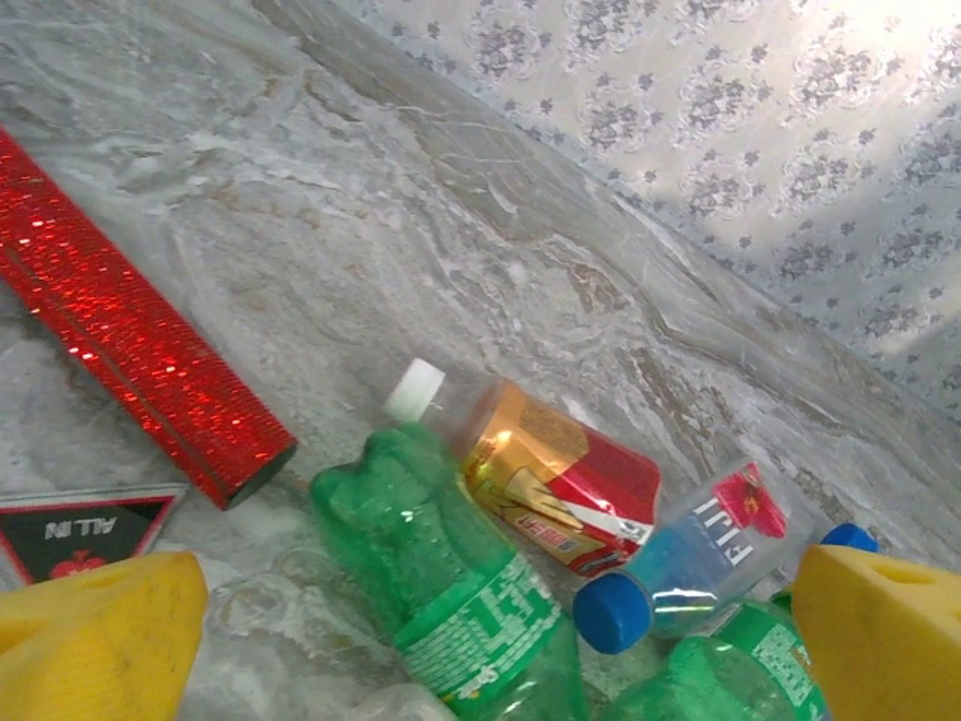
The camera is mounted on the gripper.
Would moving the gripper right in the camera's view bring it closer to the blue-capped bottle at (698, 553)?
yes

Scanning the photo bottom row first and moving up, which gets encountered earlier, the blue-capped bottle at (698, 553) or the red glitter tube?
the blue-capped bottle

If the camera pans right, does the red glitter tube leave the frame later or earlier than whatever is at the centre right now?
earlier

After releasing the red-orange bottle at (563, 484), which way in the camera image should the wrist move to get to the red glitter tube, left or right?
left

